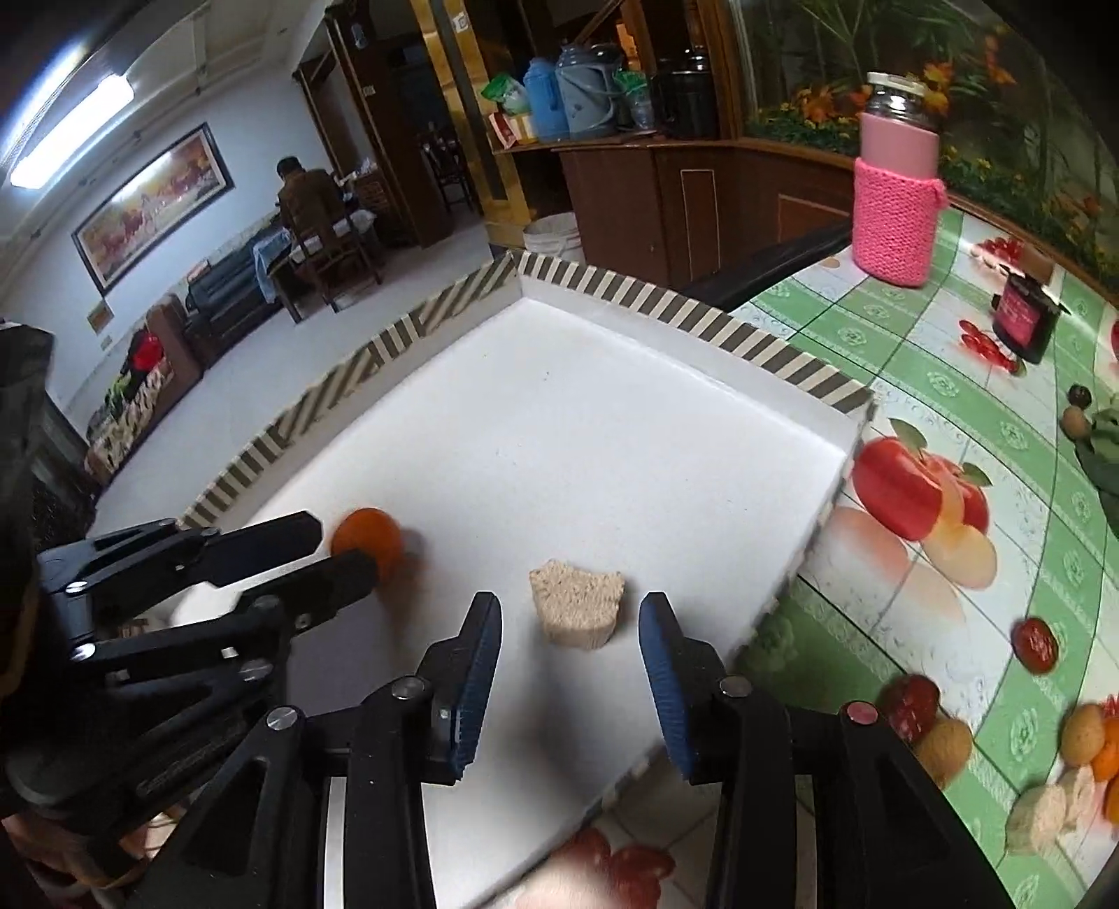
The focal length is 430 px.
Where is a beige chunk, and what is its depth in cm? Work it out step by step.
Pixel: (578, 612)
Edges: (531, 597), (621, 615)
Apparent size = √((621 − 531)² + (615 − 597)²) = 92 px
Physical size ≈ 2.9 cm
Depth = focal length × physical size ÷ apparent size = 430 × 2.9 ÷ 92 = 13.6 cm
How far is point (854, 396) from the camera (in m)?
0.15
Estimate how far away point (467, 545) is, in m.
0.17
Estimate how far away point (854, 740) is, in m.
0.06
